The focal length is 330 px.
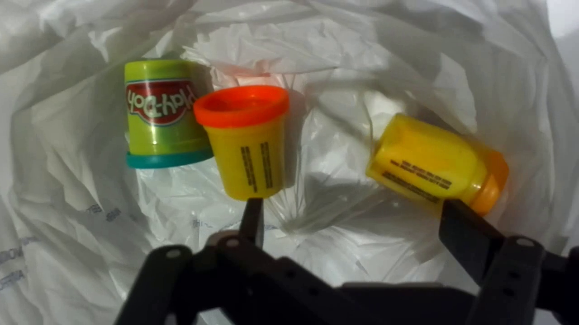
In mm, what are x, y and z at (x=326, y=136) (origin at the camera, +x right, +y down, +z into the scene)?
(22, -17, 204)

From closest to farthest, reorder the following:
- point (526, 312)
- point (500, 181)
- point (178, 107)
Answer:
point (526, 312) < point (500, 181) < point (178, 107)

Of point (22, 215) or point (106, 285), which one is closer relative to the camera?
point (22, 215)

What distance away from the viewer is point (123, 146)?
22.3cm

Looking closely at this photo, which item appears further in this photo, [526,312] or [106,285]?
[106,285]

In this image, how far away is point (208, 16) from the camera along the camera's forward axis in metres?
0.168

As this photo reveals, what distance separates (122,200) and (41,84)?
10.6cm

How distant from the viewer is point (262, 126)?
16.6cm

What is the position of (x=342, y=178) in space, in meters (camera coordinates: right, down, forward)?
(0.032, 0.009, 0.212)

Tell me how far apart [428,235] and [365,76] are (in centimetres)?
10.3

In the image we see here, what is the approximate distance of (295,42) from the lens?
170 mm

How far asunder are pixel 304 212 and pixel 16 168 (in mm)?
162

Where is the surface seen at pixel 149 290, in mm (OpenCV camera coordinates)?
(-39, 35, 91)

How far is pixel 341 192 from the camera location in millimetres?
215

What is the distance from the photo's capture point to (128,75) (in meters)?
0.175

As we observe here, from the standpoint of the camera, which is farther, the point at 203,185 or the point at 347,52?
the point at 203,185

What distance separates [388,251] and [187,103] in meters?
0.157

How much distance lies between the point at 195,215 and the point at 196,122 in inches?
3.20

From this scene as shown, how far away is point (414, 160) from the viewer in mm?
160

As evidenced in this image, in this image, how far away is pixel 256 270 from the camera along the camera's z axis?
0.094 meters

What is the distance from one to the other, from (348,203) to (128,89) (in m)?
0.146

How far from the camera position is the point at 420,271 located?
0.703ft

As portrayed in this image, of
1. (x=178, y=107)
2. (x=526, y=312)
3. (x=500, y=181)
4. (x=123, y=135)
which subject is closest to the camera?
(x=526, y=312)
